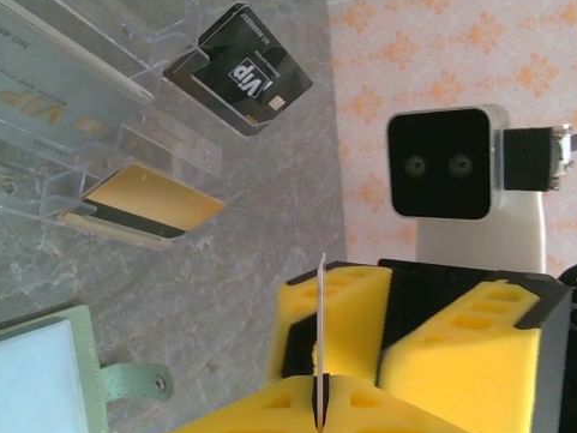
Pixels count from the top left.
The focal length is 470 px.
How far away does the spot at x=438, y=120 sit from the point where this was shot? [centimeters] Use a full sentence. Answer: In this image, the depth of the spot at x=438, y=120 is roughly 17.3cm.
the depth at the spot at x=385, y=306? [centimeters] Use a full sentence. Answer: The camera is separated from the spot at x=385, y=306 by 16.3cm.
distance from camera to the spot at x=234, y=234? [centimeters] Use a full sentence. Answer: The depth of the spot at x=234, y=234 is 43.3cm.
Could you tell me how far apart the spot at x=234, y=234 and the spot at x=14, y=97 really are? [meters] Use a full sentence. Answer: In the real scene, the spot at x=234, y=234 and the spot at x=14, y=97 are separated by 0.249m, point to point.
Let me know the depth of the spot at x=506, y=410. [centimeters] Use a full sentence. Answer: The camera sees the spot at x=506, y=410 at a depth of 10.1cm.
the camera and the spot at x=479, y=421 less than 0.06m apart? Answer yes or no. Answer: no
